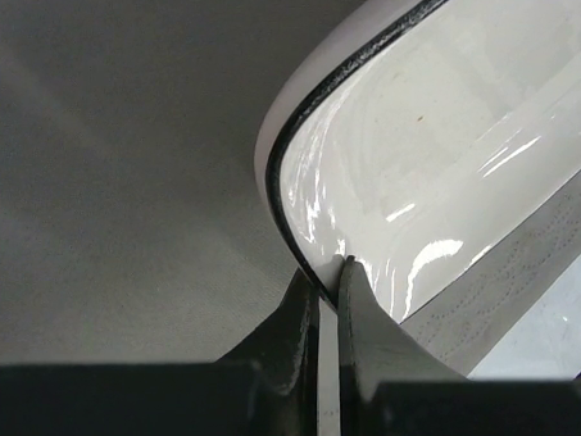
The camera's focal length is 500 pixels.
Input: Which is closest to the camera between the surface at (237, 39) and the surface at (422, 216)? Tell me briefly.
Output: The surface at (237, 39) is nearer.
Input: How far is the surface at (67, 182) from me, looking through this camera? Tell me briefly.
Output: 14.1 cm, roughly.
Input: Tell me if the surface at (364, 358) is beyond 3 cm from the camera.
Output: Yes
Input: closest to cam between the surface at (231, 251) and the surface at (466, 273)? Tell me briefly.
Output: The surface at (231, 251), I think.
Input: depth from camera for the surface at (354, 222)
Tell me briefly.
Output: 16.8 cm, roughly.
